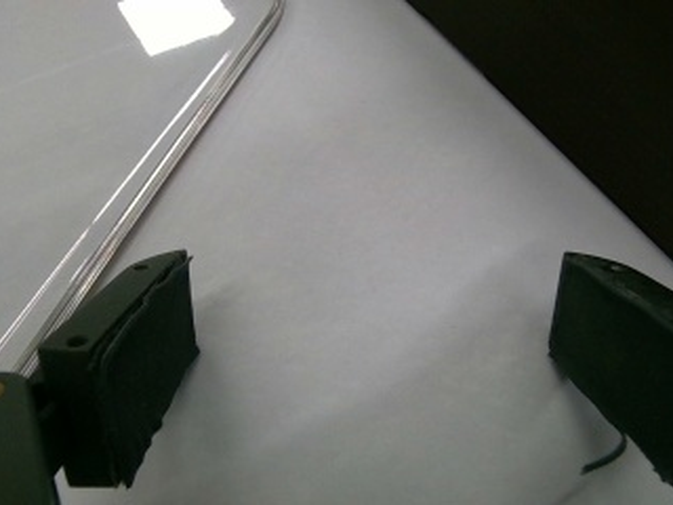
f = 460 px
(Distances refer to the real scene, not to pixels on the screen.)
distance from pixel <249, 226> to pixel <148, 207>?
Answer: ~0.028 meters
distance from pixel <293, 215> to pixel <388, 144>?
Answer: ~0.034 meters
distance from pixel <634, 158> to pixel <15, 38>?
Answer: ~0.184 meters
